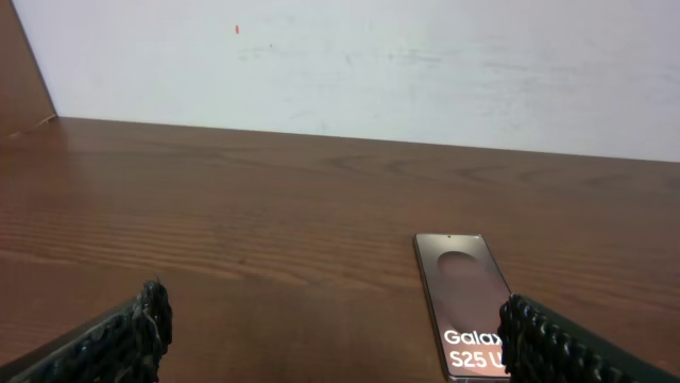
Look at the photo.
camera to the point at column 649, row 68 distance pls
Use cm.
Somewhere near 53.8 centimetres.
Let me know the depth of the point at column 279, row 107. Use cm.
The point at column 279, row 107 sits about 59.7 centimetres away.
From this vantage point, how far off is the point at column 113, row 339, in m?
Close to 0.071 metres.
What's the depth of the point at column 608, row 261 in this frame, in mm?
371 millimetres.
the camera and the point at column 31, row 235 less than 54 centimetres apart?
Yes.
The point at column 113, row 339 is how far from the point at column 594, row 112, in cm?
~71.2 centimetres
